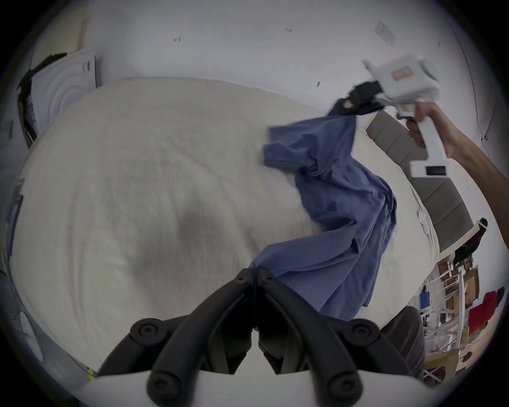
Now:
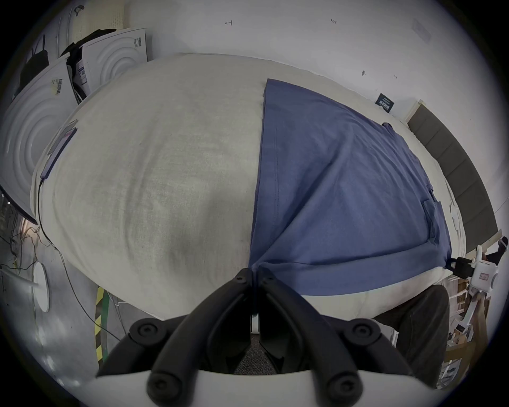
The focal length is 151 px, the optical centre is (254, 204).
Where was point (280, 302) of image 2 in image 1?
on the gripper
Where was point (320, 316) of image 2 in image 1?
on the gripper
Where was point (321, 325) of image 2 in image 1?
on the gripper
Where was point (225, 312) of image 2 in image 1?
on the gripper
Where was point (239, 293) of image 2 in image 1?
on the gripper
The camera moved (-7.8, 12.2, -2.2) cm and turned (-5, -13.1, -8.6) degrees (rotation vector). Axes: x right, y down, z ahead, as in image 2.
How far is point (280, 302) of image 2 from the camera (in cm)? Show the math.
In image 1: it moves with the camera, so can't triangulate
Depth ≈ 6.5 cm
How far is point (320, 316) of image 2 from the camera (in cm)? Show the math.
In image 1: it moves with the camera, so can't triangulate
Depth ≈ 5.1 cm
